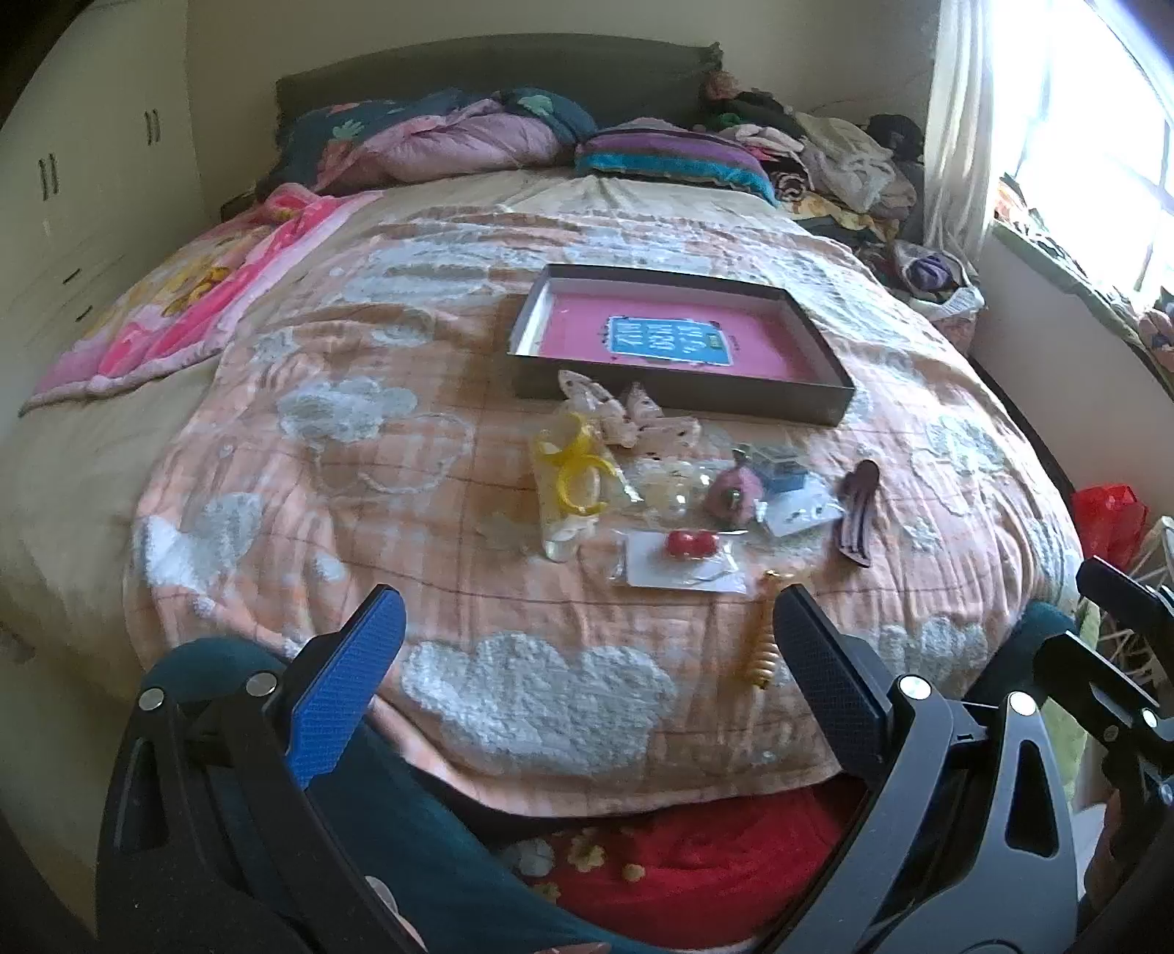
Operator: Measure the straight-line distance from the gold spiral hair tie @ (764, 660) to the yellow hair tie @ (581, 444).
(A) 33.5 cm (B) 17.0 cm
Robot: B
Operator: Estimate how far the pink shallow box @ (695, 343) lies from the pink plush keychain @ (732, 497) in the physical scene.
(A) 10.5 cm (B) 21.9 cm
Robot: B
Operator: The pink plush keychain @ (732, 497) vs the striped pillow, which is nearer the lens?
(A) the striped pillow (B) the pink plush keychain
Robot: B
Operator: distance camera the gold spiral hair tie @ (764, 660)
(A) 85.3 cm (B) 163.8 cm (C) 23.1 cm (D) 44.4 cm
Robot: C
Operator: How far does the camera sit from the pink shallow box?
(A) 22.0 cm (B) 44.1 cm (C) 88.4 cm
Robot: B
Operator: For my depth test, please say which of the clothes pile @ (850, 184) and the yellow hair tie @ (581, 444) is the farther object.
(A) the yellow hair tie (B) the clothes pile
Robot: B
